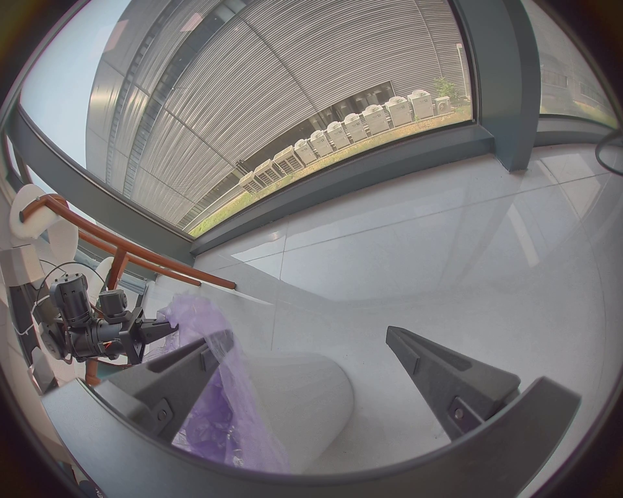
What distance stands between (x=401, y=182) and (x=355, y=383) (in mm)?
453

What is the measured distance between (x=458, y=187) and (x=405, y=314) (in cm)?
29.6

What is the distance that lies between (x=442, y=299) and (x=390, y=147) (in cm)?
38.2

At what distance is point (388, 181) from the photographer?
39.4cm

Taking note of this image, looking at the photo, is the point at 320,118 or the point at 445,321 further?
the point at 320,118

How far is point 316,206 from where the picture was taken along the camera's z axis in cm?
50.5

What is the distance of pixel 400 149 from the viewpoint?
35.7cm

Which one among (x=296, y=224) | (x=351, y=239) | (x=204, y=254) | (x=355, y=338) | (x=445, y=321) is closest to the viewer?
(x=445, y=321)

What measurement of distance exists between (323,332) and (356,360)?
0.088 meters

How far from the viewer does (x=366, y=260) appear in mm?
345

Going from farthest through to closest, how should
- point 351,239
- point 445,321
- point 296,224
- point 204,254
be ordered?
point 204,254, point 296,224, point 351,239, point 445,321

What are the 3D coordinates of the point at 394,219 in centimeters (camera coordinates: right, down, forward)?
(18.6, -6.7, 34.4)

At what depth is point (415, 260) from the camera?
0.286 m

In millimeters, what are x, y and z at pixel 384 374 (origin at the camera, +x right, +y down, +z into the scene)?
(128, 215, 235)

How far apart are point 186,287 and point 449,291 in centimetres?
116.2

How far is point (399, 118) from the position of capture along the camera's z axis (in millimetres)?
372

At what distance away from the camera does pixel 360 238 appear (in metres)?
0.375

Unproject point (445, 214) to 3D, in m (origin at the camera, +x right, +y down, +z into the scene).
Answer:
(0.277, -0.074, 0.280)

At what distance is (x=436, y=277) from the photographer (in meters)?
0.253

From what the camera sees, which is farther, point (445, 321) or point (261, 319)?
point (261, 319)

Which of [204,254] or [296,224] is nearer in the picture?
[296,224]

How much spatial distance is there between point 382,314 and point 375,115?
517 mm

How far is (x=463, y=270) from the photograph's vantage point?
0.229 metres
